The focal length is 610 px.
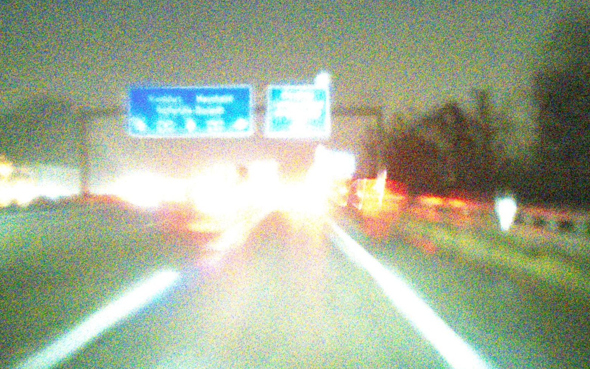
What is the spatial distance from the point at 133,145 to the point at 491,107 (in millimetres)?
25978

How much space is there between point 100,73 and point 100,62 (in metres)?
0.74

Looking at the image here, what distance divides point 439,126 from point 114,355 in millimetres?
34751

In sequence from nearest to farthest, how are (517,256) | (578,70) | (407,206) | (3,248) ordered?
(517,256) < (3,248) < (578,70) < (407,206)

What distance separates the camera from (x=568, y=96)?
18662 mm

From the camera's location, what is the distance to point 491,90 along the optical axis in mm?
35328

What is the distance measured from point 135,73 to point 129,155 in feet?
19.2

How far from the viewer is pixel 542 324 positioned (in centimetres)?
701

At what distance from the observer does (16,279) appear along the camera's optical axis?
10.2m

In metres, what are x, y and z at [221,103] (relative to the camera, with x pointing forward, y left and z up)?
(46.15, 5.45, 5.77)

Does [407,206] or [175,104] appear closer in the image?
[407,206]

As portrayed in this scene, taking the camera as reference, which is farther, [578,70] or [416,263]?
[578,70]

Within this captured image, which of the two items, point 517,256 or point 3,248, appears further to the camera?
point 3,248

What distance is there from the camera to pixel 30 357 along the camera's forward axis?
5.64 m

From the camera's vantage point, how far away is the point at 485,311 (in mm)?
7719

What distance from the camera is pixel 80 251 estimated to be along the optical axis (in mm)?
15055

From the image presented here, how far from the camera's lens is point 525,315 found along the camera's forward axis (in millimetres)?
7505

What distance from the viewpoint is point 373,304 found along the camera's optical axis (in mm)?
8149

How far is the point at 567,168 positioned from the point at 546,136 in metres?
1.62

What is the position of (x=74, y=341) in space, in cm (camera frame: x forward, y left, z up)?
(621, 221, -150)

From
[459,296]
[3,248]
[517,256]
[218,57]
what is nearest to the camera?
[459,296]

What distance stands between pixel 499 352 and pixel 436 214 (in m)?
15.4

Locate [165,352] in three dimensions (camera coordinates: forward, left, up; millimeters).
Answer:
(5966, 1252, -1548)
